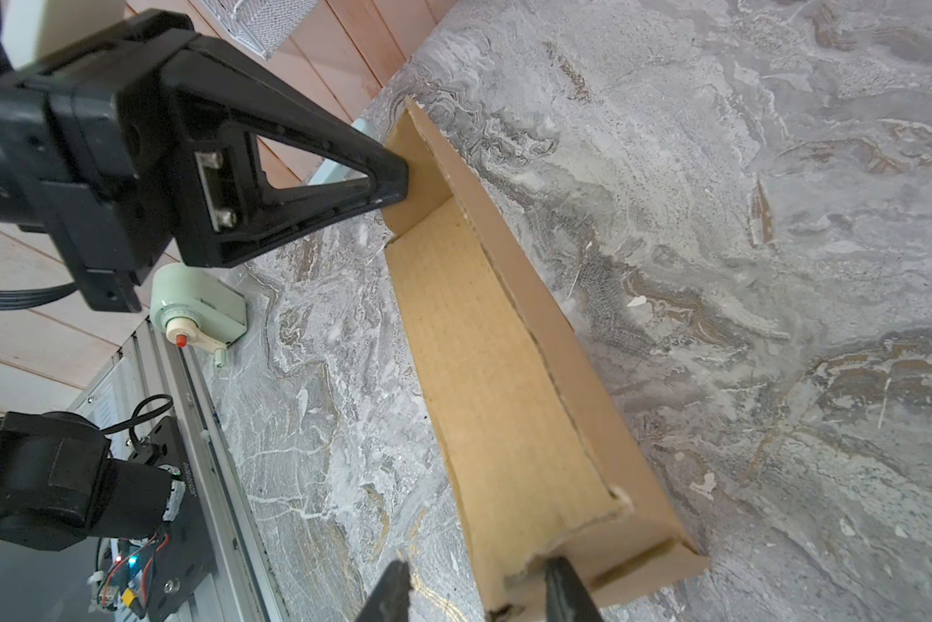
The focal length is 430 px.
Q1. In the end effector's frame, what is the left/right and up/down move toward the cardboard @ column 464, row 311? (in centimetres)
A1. left 0.7 cm / up 3.0 cm

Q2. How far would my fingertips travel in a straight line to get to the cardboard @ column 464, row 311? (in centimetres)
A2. 8.2 cm

